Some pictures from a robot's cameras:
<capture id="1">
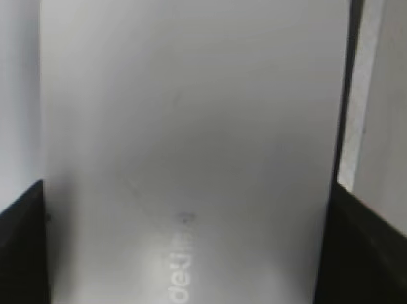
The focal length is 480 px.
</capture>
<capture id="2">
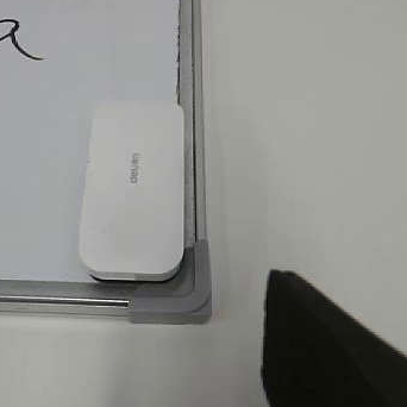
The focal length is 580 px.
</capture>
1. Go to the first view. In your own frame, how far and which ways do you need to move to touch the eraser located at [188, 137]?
0.1cm right, 2.8cm up and 1.4cm back, gripper frame.
